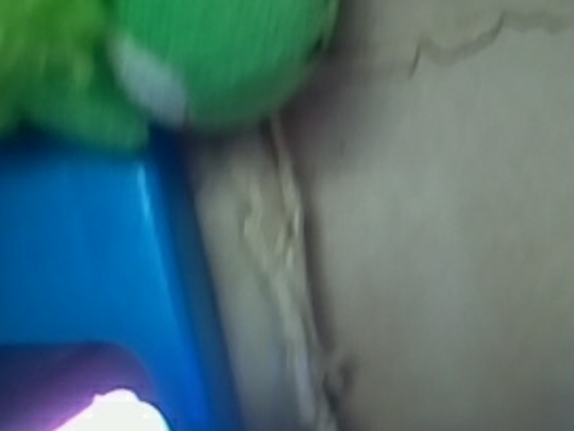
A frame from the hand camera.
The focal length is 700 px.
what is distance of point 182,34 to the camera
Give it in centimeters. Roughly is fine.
The depth is 8 cm.

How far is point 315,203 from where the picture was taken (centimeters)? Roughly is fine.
Somewhere near 12 cm.

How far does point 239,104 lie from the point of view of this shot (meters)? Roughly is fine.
It's 0.09 m away.

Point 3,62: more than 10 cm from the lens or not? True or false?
False

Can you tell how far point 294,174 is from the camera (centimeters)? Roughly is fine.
Maybe 12 cm.

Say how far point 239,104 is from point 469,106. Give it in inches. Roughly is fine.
Somewhere around 2 in.

